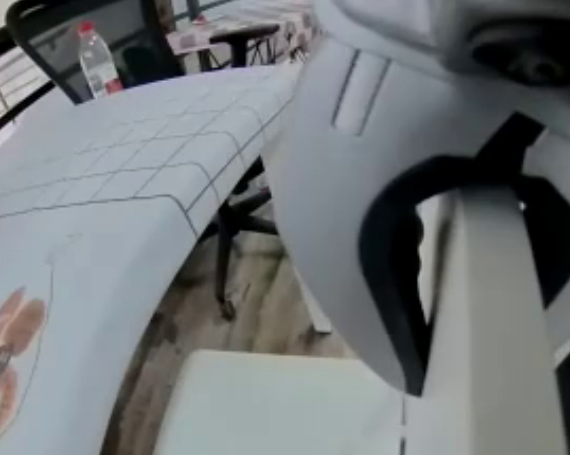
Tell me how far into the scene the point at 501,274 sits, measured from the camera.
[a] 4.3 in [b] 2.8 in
[b]

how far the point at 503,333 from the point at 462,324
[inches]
0.4 in

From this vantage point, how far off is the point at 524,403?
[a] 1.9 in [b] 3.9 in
[a]

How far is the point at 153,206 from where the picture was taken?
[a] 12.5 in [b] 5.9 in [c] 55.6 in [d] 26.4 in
[a]

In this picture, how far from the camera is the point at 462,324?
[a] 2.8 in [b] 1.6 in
[a]

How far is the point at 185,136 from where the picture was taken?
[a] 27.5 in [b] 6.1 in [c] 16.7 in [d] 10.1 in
[c]

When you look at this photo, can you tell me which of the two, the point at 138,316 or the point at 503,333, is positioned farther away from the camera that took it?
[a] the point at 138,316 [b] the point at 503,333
[a]

